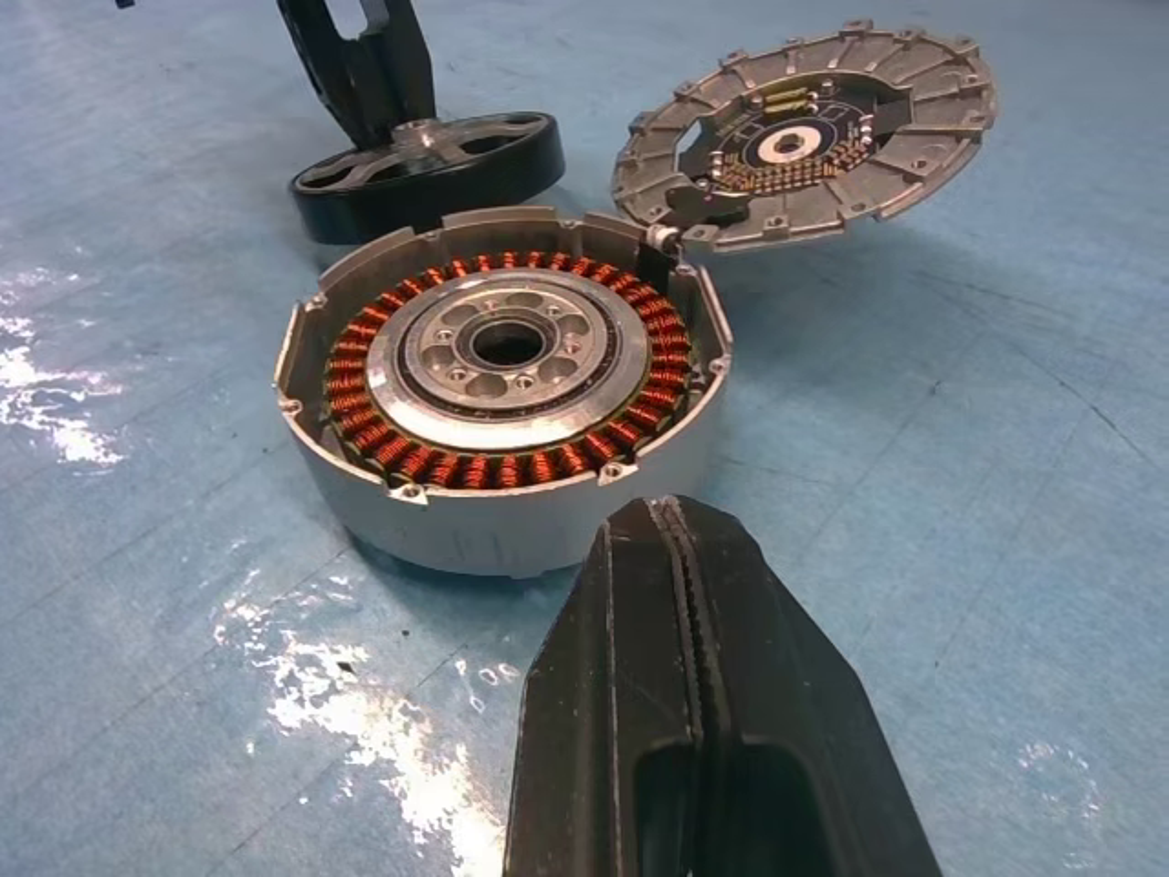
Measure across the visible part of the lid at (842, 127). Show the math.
Physical span: about 9.3 cm
Endpoints: (612, 189), (992, 88)
Span in pixels = sqrt((992 - 612)^2 + (189 - 88)^2) = 393 px
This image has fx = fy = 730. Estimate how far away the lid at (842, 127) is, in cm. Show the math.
Depth = focal length * physical span / span in pixels = 730 * 9.3 / 393 = 17.3 cm
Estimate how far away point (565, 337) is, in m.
0.165
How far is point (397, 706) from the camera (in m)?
0.135
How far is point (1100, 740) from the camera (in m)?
0.126
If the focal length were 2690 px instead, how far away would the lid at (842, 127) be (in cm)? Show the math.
Depth = focal length * physical span / span in pixels = 2690 * 9.3 / 393 = 63.7 cm
